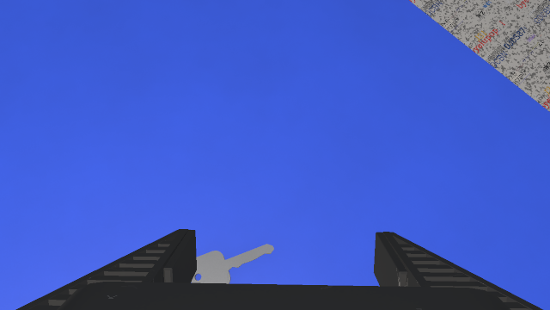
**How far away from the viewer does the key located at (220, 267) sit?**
9.2 in

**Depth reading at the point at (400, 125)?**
10.7 in

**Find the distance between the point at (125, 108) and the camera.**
10.6 in

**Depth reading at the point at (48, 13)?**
11.5 in

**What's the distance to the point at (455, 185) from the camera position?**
10.2 in

